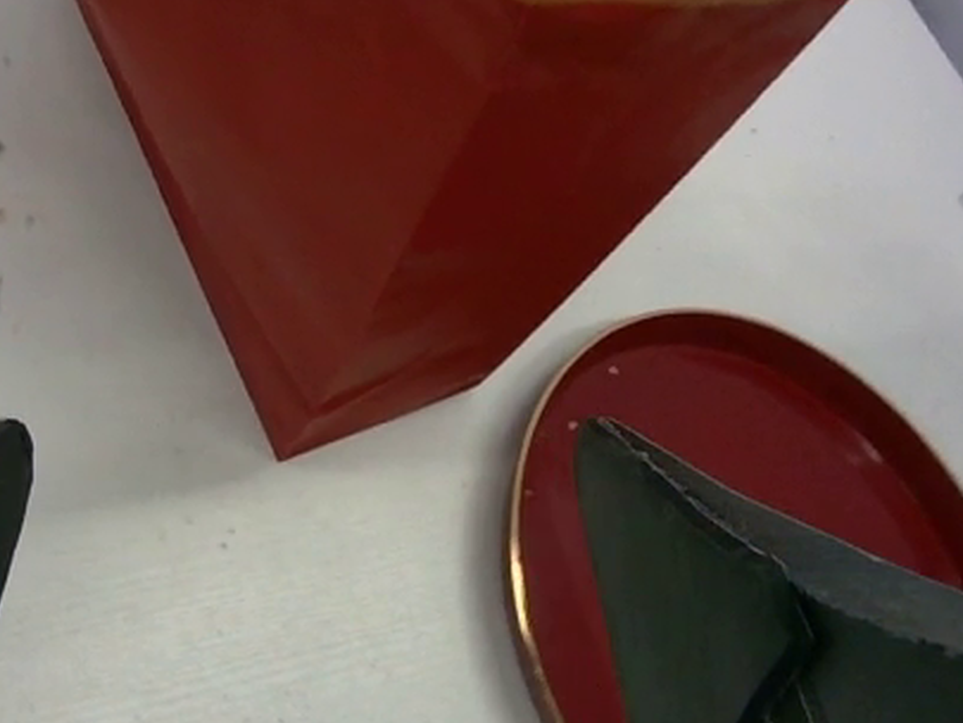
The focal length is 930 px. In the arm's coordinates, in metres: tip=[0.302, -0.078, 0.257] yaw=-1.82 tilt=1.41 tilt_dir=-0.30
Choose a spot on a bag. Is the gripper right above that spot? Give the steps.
Bag: at (414, 86)
Spot straight below the gripper: (132, 676)
Error right in the picture ≈ 0.033 m
Error up in the picture ≈ 0.111 m
Picture right, in the arm's axes = (cos(yaw), sin(yaw)) = (cos(-1.82), sin(-1.82)) = (-0.247, -0.969)
Picture up, in the arm's axes = (-sin(yaw), cos(yaw)) = (0.969, -0.247)
Move = error right × picture right + error up × picture up = 0.033 × (-0.247, -0.969) + 0.111 × (0.969, -0.247) = (0.099, -0.059) m
Target = tip + move = (0.302, -0.078) + (0.099, -0.059) = (0.401, -0.137) m
Length of the move = √(0.099² + (-0.059)²) = 0.115 m
Lined up (within 0.02 m)? 0.115 ≥ 0.02, so no
